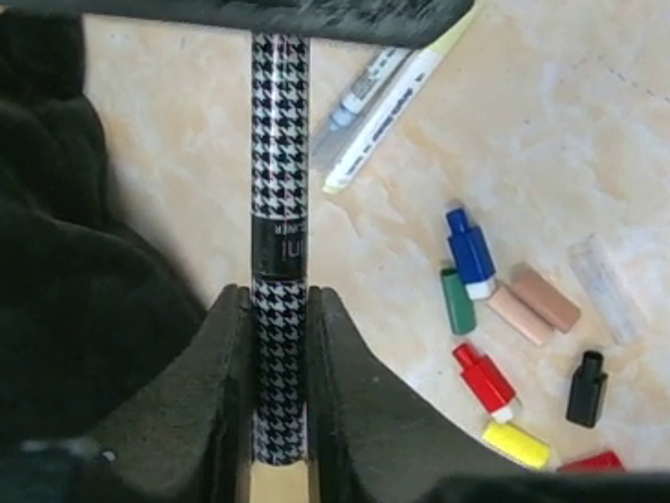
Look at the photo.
camera depth of the point at (626,259) - 13.2 inches
dist the point at (593,197) to the point at (439,256) - 3.1 inches
depth to the point at (439,256) - 15.1 inches
